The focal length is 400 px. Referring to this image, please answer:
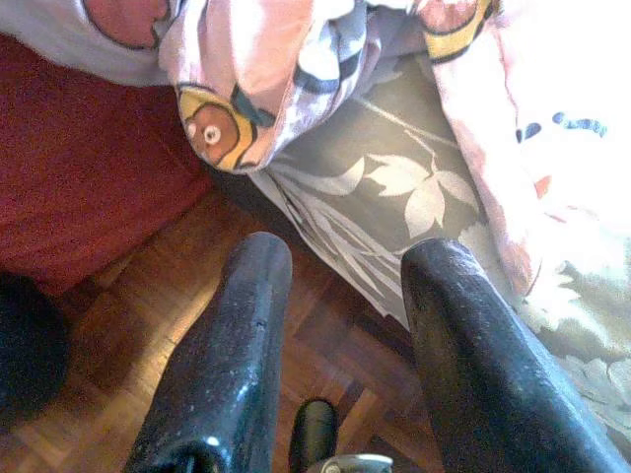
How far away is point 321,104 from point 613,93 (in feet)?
0.660

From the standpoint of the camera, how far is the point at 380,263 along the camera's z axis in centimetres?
38.8

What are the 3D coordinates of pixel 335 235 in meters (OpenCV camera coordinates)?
(0.019, -0.001, 0.401)

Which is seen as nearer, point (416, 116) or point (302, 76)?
point (302, 76)

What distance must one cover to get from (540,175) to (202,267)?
554 millimetres

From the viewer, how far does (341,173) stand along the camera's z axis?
307 mm

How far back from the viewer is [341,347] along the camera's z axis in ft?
2.193

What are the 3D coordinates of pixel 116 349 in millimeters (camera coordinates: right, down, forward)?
(-334, 189, 658)

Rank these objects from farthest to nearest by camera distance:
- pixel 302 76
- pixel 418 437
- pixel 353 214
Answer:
pixel 418 437
pixel 353 214
pixel 302 76

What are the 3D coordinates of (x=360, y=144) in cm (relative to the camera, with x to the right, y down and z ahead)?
(3.2, -6.8, 29.2)

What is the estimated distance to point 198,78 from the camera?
284 mm

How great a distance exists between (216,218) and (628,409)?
0.602 metres

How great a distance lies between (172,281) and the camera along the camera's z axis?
26.76 inches

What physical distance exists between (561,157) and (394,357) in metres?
0.484

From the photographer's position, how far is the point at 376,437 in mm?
637

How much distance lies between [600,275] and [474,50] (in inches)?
6.95

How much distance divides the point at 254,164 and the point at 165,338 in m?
0.499

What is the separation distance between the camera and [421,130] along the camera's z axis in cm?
28.0

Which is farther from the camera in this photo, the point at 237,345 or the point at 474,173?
the point at 474,173

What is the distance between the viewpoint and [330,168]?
0.309 m

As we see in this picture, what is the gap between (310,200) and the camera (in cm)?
37.2

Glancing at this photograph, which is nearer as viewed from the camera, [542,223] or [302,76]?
[302,76]

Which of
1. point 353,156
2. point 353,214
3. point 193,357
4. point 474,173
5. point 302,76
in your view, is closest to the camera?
point 193,357
